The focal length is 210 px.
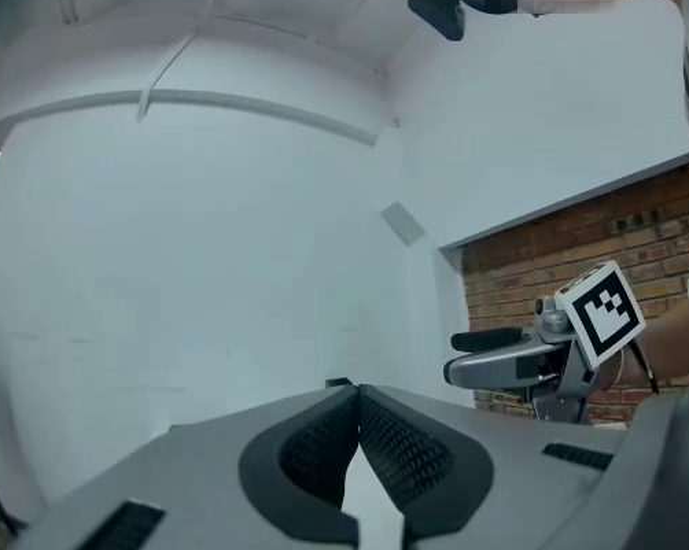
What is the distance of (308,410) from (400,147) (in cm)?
143.5

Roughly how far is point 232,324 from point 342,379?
48.4 centimetres

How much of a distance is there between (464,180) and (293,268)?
34.62 inches

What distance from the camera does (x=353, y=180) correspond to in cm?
106.5

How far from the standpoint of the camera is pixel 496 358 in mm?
128

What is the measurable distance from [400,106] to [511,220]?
1176mm

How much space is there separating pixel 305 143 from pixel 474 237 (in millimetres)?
957

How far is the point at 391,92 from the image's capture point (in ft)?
4.306

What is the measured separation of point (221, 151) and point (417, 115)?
1147mm

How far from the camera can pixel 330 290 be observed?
87.6cm

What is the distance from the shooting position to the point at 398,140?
1180mm

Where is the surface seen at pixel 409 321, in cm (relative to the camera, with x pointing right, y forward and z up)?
(33.5, 101.7, -24.1)

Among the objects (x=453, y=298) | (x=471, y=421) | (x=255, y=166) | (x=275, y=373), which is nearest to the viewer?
(x=471, y=421)

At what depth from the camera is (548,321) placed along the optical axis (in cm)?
13.7

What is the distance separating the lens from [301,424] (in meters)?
0.067

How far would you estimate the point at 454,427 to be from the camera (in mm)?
56

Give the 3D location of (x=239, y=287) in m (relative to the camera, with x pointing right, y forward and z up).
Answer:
(-0.389, 0.728, -0.043)

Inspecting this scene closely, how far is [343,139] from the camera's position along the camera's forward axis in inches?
43.57

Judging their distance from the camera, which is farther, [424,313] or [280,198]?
[424,313]

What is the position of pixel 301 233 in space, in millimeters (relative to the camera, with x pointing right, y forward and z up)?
(-186, 877, 177)

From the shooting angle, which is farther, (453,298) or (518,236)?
(453,298)

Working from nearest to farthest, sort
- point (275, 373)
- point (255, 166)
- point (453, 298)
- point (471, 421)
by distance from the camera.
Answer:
1. point (471, 421)
2. point (275, 373)
3. point (255, 166)
4. point (453, 298)
